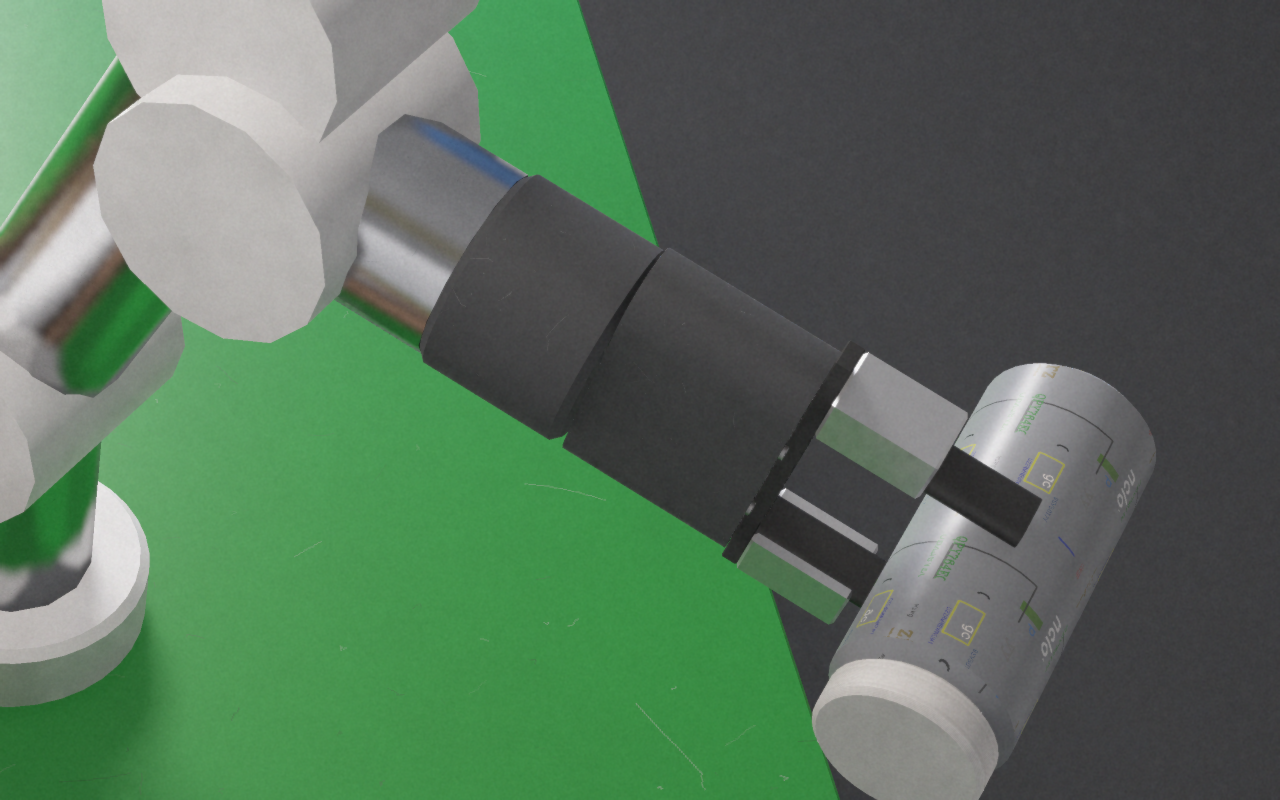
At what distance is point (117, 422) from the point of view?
106.1 cm

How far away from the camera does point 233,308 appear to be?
0.877 meters

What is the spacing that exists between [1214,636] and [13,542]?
138.9cm

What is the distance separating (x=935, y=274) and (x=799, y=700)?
136.5cm

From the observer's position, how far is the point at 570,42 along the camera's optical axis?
59.44 inches

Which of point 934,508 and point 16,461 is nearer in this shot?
point 934,508

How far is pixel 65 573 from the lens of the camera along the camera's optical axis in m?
1.107

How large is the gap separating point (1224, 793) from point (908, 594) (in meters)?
1.375

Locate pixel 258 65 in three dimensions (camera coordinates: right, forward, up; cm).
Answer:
(-11.6, 83.8, 10.2)

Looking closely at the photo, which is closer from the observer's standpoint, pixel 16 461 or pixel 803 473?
pixel 16 461

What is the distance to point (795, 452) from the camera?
869 millimetres

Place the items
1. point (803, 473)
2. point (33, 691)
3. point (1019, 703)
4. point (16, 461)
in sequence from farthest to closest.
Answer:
point (803, 473), point (33, 691), point (16, 461), point (1019, 703)

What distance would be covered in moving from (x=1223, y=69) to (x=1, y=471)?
6.748ft

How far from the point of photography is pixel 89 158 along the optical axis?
3.034 feet

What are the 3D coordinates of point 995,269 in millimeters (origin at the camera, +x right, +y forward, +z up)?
(329, 2548, 121)

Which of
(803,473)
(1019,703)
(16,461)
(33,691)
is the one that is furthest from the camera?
(803,473)

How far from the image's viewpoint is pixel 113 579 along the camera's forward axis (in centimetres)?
112.7

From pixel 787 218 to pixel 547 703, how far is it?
141.5cm

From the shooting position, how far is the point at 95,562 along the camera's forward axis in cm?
113.1

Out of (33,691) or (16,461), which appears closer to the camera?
(16,461)

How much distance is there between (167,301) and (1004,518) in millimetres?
277

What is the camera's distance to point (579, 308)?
851 mm

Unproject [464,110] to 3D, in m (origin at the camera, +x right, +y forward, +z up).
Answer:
(-0.057, 0.900, 0.095)
